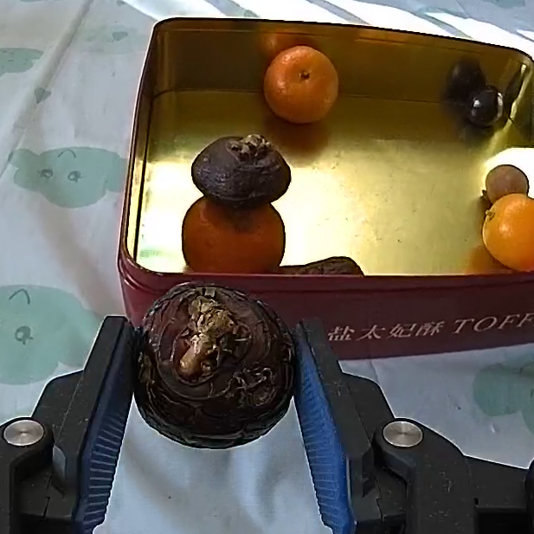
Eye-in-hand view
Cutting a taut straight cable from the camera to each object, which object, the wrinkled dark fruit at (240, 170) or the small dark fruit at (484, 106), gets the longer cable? The small dark fruit.
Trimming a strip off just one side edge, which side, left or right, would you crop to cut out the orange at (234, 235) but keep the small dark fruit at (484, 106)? Left.
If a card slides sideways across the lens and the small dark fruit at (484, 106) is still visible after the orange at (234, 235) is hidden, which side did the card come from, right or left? Left.
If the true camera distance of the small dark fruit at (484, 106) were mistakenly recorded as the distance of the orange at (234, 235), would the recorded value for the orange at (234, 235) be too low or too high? Too high.
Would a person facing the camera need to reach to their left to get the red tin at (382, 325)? Yes.
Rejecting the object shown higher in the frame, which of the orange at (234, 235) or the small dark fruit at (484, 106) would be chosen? The orange.
